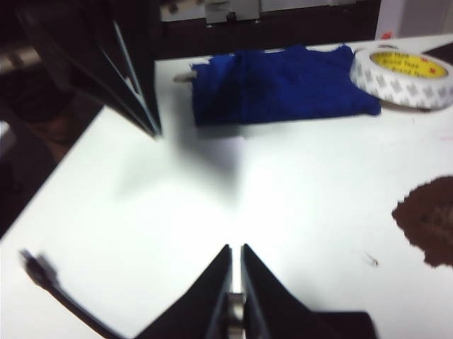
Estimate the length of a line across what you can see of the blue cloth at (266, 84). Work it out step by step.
Actual size ≈ 18.6 cm
Endpoints: (193, 89), (349, 79)
Apparent size = √((349 − 193)² + (89 − 79)²) = 156 px
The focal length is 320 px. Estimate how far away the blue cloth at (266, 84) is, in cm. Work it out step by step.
Distance = focal length × actual size ÷ apparent size = 320 × 18.6 ÷ 156 = 38.2 cm
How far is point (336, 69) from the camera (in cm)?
37.6
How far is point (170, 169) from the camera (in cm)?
29.7
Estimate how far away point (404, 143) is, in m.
0.30
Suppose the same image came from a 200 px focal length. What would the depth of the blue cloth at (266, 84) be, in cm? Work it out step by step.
Distance = focal length × actual size ÷ apparent size = 200 × 18.6 ÷ 156 = 23.8 cm
